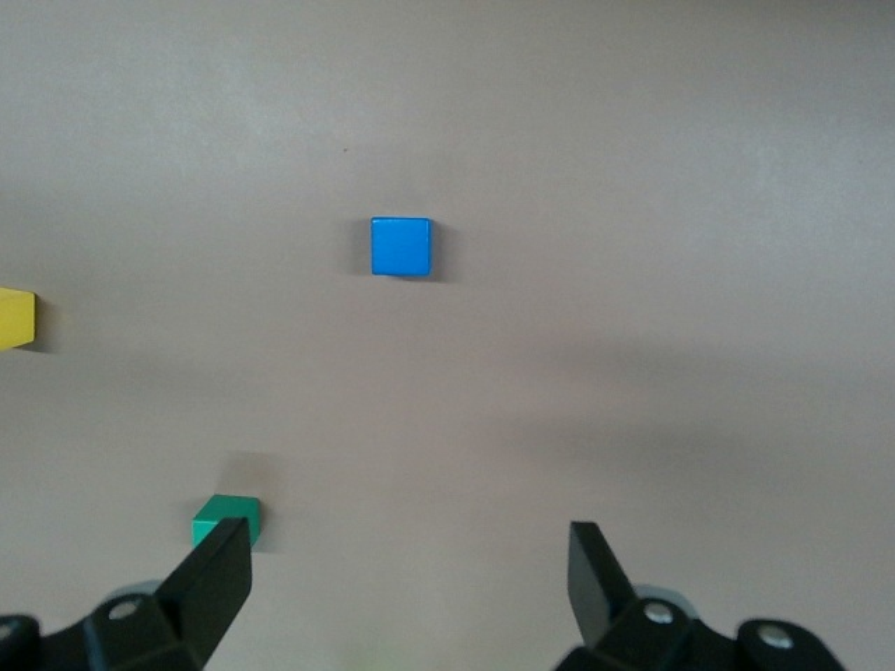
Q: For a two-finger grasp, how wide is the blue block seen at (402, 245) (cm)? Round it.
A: approximately 5 cm
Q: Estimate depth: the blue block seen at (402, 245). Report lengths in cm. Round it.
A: approximately 46 cm
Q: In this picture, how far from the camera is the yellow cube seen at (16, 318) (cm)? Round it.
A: approximately 51 cm
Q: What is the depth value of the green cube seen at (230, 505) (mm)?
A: approximately 565 mm
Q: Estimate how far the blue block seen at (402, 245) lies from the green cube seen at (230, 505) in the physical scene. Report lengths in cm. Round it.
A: approximately 33 cm
